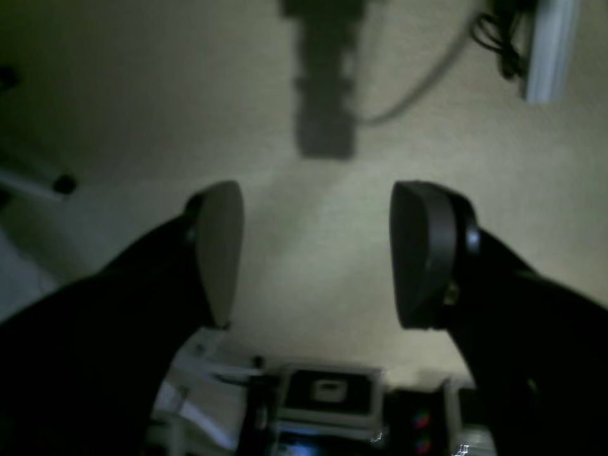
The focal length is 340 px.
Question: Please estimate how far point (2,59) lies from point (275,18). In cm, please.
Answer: Roughly 15.4 cm in a straight line.

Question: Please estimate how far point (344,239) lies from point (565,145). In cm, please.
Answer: Roughly 12.6 cm in a straight line.

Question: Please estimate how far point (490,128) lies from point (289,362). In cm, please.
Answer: Roughly 25.6 cm in a straight line.

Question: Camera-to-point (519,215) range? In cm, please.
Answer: About 18.2 cm from the camera.

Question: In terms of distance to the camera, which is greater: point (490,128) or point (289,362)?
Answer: Point (289,362) lies farther out.

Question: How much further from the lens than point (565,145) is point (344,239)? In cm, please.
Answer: My estimate is 6.0 cm.

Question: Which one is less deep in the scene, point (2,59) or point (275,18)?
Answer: I'd say point (275,18).

